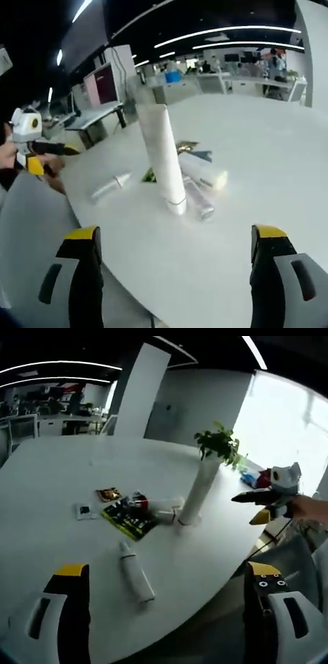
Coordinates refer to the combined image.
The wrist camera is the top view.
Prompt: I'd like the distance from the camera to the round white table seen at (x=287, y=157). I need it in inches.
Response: 11.1 inches

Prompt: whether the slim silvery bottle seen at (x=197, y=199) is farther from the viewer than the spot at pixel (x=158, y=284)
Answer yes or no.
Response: Yes

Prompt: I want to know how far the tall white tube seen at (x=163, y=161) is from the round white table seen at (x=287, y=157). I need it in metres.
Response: 0.340 metres

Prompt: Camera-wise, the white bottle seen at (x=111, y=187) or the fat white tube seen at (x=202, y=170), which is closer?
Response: The fat white tube

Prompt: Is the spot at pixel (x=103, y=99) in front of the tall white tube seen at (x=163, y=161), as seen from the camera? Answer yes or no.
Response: No

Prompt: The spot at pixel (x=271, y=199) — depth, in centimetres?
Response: 21.3 centimetres

